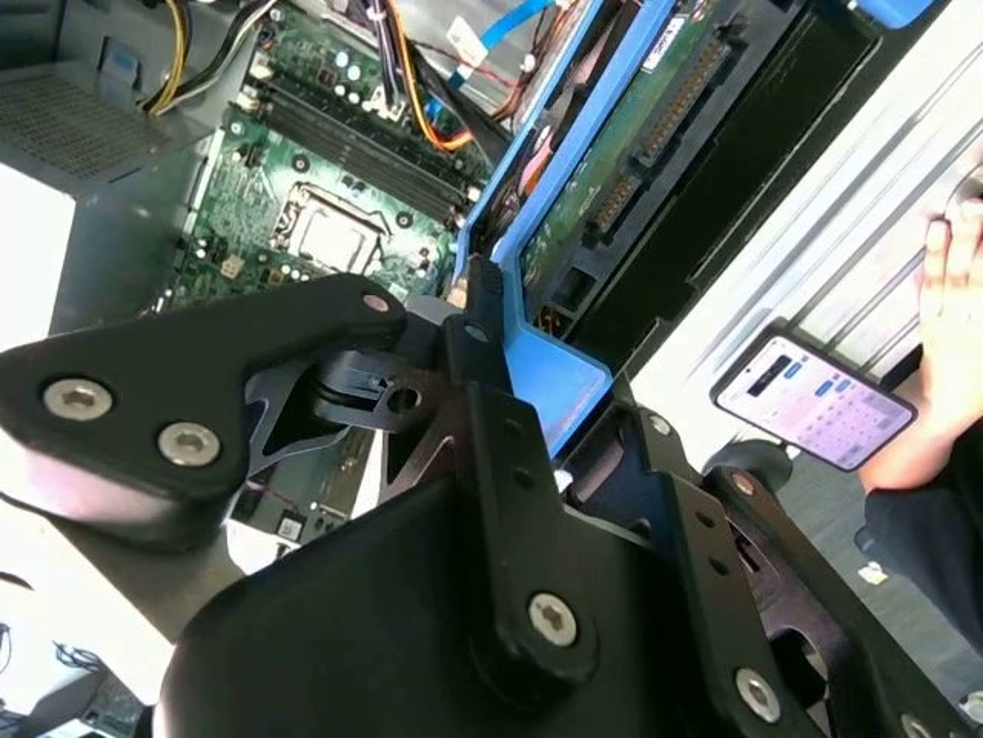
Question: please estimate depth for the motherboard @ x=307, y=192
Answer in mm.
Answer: 398 millimeters.

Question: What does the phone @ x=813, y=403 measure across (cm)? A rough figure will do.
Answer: 8 centimeters.

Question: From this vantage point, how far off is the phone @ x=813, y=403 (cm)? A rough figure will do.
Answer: 49 centimeters.

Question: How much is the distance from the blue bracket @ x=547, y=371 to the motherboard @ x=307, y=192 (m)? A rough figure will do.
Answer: 0.32 meters.

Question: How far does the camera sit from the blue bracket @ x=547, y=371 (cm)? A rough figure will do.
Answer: 13 centimeters.

